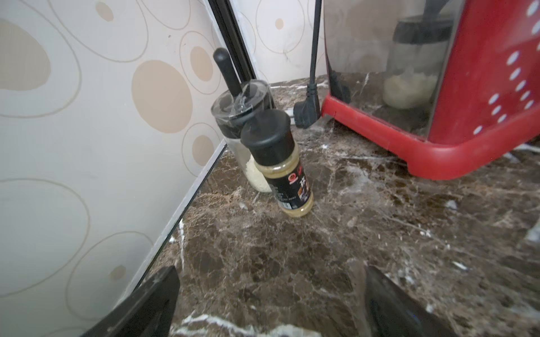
(1) I wonder which is closer to the gripper fingertips, the lidded jar located at (242, 117) or the red polka-dot toaster located at (467, 117).
Solution: lidded jar
(2) How far would the fingers have to move in a straight line to touch the spice bottle located at (278, 163)? (in cm)
Solution: 7.9
